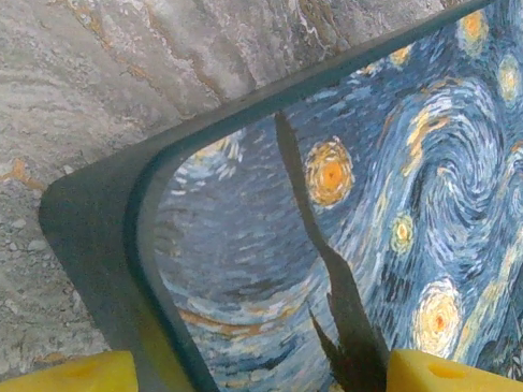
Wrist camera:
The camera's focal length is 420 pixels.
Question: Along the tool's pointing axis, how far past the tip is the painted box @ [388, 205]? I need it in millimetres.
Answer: 14 millimetres

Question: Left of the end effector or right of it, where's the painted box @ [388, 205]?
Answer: right

